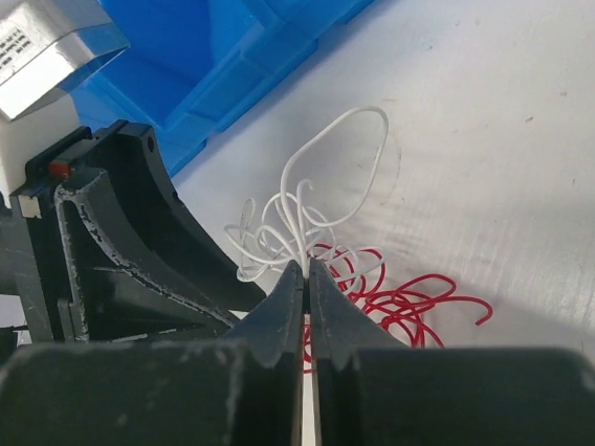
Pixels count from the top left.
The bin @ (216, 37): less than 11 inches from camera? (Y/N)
N
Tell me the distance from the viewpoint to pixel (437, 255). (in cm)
20.5 centimetres
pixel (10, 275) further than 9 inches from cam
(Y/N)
N
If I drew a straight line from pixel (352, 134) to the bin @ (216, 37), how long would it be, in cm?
23.7 centimetres
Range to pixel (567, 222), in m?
0.166 metres
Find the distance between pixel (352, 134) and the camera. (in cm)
26.4 centimetres
